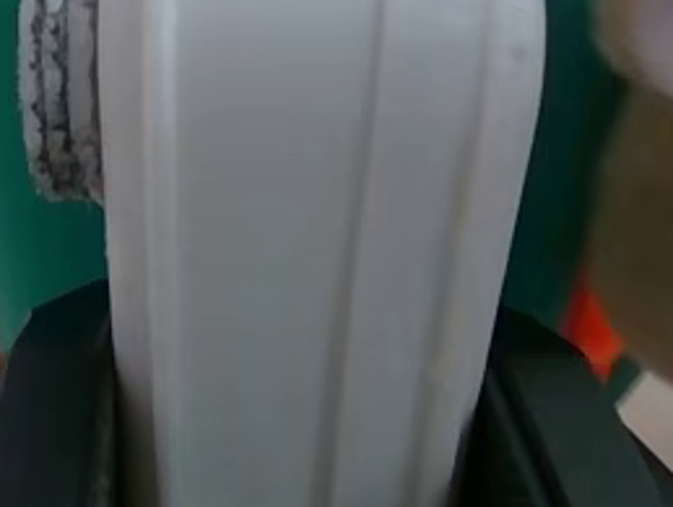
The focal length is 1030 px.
Estimate the true distance between the surface at <362, 289> and the surface at <302, 412>.
Answer: 1 centimetre
What's the as-the-crow-flies distance from the white box at pixel <313, 297> to the surface at <3, 419>?
Answer: 2 centimetres
Please compute the straight-line distance between the surface at <352, 334> and the surface at <180, 315>.
Answer: 1 centimetre
Estimate the distance between the camera and the white box at pixel <313, 297>.
Answer: 7 centimetres
